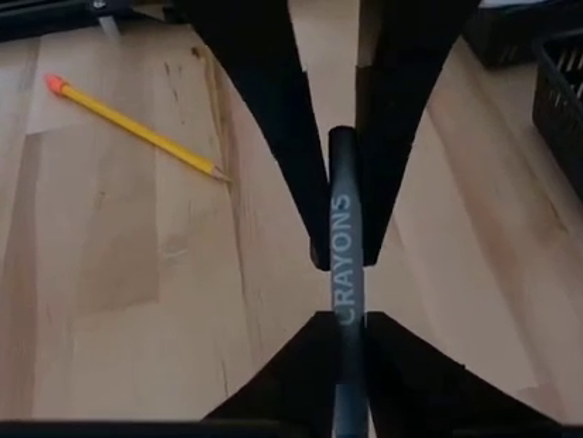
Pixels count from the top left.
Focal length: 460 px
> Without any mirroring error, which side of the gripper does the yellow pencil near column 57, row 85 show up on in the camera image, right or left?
left
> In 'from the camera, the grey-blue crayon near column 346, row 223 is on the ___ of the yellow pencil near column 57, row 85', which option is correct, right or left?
right
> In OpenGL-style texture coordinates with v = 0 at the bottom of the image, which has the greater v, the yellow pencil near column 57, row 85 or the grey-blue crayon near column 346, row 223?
the yellow pencil
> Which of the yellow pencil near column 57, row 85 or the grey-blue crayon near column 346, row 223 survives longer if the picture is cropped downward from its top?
the grey-blue crayon
